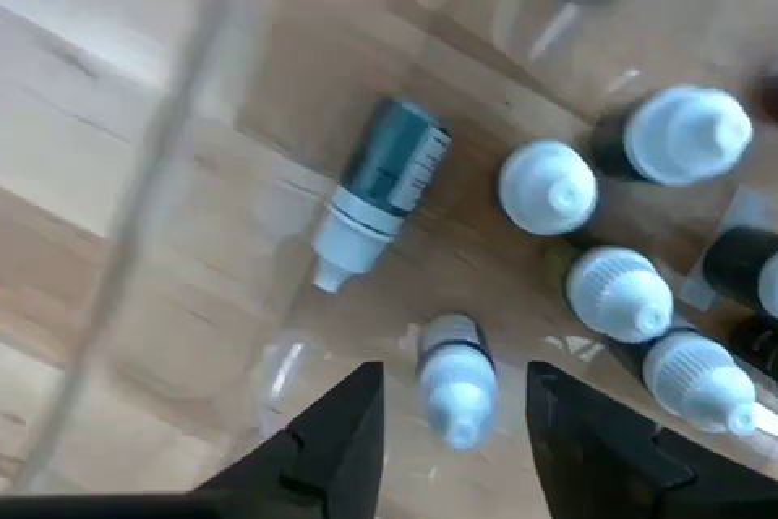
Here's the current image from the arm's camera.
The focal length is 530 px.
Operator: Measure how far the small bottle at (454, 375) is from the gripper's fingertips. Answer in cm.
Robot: Approximately 0.5 centimeters.
